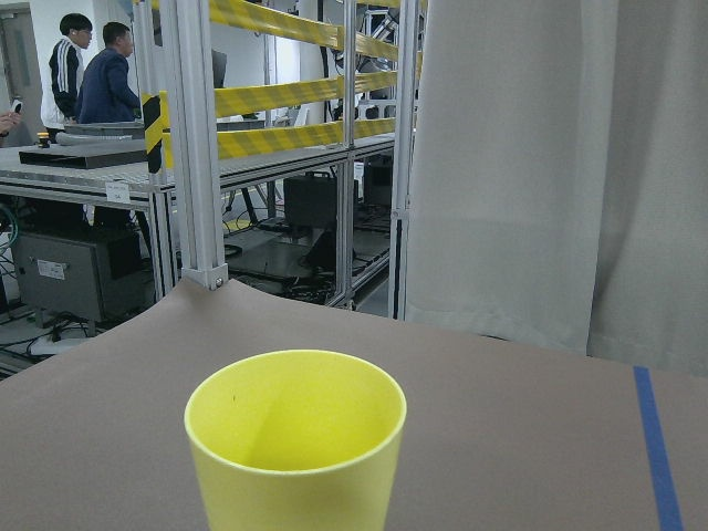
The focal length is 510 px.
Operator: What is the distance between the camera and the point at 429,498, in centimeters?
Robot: 28 centimeters
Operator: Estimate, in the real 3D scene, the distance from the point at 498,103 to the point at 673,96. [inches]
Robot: 10 inches
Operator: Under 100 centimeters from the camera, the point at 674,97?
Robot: yes
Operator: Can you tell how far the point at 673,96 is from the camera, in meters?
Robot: 0.77 meters
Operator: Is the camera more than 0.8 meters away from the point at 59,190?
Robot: yes
